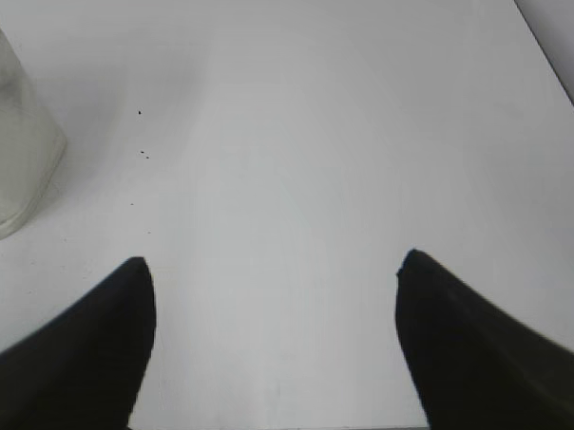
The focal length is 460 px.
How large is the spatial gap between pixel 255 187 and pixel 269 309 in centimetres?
12.3

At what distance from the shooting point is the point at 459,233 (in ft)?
1.313

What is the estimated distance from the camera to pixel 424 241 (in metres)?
0.398

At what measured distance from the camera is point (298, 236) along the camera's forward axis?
406mm

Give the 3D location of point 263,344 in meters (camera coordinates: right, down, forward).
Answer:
(-0.018, 0.097, 0.355)

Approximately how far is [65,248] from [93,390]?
0.362 meters

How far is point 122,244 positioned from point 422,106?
32.8cm

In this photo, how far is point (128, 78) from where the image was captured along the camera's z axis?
0.533 meters

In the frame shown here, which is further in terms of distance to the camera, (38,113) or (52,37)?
(52,37)

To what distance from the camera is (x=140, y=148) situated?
0.471m

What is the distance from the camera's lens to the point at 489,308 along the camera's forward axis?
0.294 ft

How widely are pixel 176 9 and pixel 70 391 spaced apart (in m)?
0.621

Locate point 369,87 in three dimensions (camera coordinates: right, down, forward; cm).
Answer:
(9.0, -14.0, 50.9)

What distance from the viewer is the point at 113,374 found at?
9.5 centimetres

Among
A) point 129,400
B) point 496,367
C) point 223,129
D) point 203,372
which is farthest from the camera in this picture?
point 223,129

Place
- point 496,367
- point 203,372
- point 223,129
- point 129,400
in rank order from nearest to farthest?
point 496,367 → point 129,400 → point 203,372 → point 223,129

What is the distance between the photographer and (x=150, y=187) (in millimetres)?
443

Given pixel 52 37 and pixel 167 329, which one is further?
pixel 52 37

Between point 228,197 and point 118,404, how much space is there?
0.340 meters

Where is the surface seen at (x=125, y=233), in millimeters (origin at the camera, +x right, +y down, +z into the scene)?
(-143, 17, 415)

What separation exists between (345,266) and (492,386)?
1.030ft

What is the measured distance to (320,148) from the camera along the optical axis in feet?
1.517

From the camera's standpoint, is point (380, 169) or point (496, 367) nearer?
point (496, 367)
